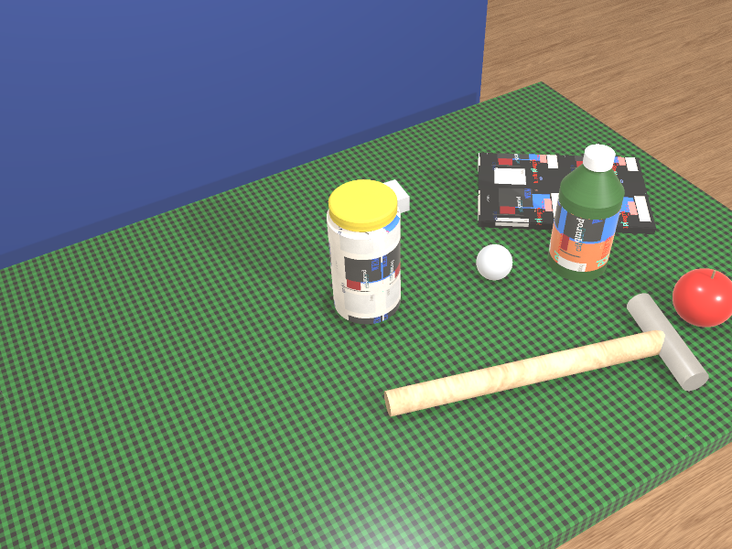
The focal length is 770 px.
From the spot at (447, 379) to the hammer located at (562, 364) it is 4.4 in.
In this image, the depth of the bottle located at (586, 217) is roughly 31.4 in.
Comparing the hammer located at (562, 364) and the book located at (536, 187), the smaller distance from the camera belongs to the hammer.
